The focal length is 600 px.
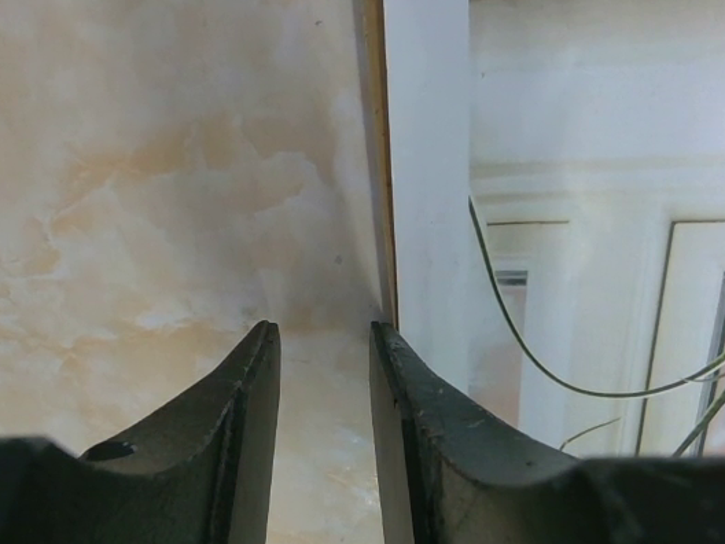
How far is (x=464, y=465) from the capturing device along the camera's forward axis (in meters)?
0.064

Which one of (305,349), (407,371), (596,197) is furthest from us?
(305,349)

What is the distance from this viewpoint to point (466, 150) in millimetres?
130

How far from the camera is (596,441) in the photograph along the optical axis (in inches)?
6.05

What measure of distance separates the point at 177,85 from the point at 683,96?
10.7 centimetres

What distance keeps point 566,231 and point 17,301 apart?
5.99 inches

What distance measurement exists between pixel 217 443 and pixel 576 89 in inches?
3.81

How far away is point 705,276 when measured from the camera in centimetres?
13.2

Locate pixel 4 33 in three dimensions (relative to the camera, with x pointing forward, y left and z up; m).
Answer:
(0.136, 0.087, 0.058)

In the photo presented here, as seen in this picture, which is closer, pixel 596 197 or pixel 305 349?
pixel 596 197

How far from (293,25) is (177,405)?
0.083 metres

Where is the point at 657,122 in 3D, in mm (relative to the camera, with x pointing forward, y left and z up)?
(122, -59, 30)

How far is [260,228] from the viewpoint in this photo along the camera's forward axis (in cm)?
14.6

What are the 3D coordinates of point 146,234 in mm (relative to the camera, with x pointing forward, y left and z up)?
(152, 57, 10)

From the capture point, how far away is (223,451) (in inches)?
2.96

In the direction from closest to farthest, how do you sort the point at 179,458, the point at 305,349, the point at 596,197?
the point at 179,458 → the point at 596,197 → the point at 305,349

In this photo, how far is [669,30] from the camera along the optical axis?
0.115 meters

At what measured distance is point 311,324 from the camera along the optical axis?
155mm

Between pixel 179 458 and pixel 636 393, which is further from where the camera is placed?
pixel 636 393

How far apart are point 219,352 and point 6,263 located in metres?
0.067

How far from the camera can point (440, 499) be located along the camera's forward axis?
65 mm

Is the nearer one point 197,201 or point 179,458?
point 179,458

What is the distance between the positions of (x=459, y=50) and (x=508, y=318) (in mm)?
63
